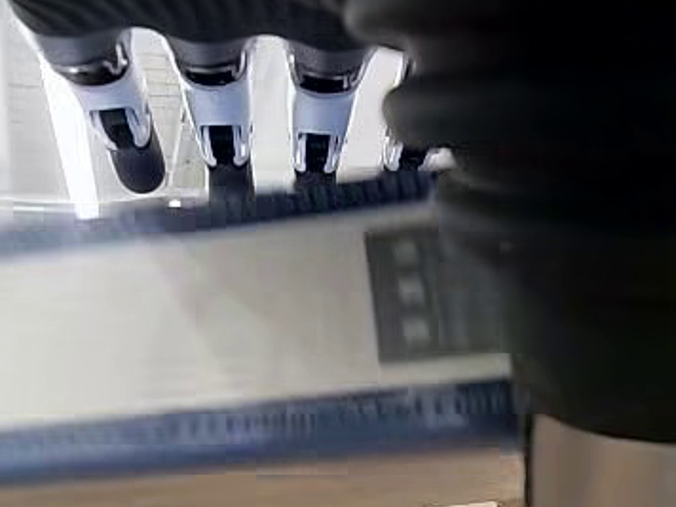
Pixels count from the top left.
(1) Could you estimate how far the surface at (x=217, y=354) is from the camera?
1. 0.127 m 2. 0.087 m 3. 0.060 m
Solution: 2
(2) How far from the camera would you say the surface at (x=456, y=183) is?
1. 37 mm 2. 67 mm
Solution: 2
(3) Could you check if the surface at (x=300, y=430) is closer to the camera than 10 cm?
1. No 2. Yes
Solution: 2
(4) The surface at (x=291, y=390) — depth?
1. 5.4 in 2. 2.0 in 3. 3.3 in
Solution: 3
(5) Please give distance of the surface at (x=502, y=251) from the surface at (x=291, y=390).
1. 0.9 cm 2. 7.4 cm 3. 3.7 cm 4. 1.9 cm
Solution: 3
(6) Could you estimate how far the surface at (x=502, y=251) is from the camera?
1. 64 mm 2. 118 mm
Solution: 1
